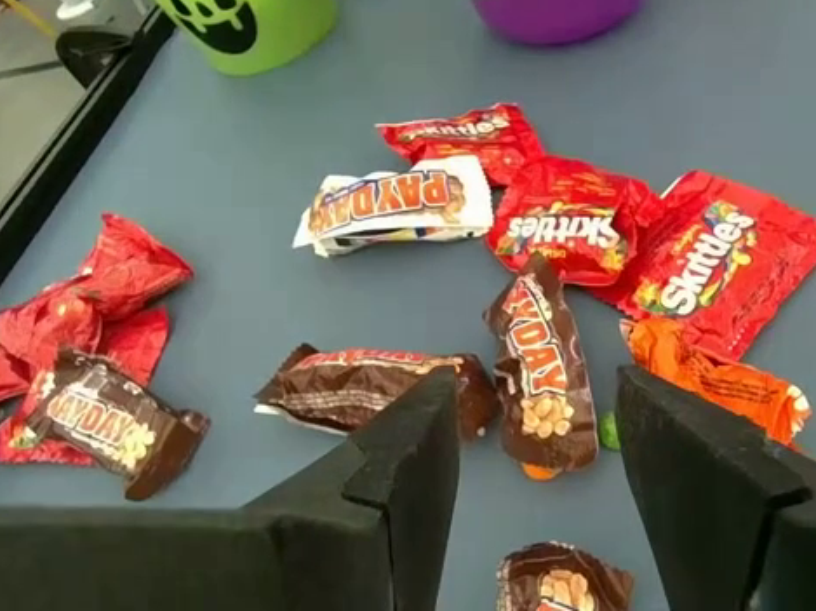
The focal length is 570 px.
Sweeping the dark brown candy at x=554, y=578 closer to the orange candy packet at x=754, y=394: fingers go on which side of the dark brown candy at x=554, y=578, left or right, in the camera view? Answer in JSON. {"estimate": "left"}
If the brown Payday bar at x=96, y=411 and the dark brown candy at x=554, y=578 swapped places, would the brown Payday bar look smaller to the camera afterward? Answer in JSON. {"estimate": "no"}
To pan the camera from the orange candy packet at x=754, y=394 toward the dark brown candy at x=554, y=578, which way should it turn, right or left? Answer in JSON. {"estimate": "left"}
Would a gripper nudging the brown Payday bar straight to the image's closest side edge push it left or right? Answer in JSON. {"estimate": "left"}
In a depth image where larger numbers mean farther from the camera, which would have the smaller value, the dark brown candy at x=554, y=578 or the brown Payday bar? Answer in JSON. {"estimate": "the dark brown candy"}
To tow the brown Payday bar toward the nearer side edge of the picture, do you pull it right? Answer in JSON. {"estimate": "no"}
